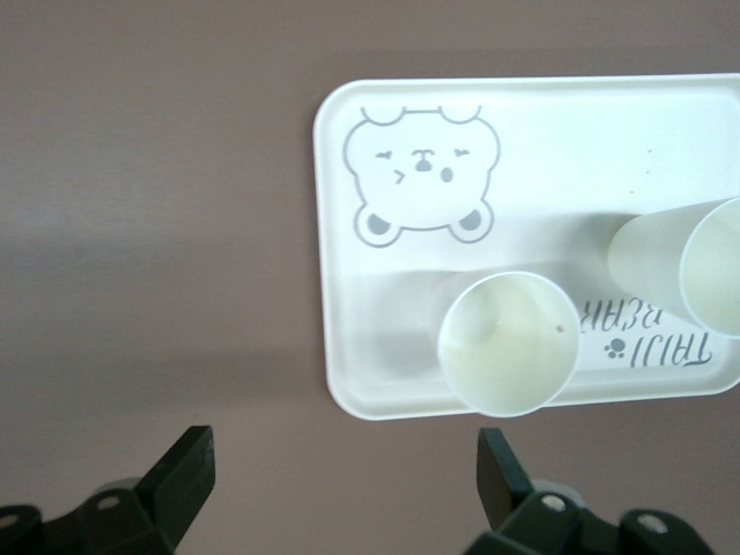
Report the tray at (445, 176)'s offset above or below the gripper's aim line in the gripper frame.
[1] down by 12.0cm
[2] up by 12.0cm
[2]

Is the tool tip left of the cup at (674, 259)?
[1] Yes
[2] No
[1]

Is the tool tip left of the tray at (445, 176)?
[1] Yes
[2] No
[1]

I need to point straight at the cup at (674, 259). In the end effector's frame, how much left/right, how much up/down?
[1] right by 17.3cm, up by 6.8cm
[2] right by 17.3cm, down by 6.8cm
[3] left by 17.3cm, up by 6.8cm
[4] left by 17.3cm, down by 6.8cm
[1]

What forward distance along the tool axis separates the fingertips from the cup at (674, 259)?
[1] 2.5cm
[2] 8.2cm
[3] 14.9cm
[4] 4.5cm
[2]

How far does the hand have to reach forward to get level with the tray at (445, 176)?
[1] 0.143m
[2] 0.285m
[1]

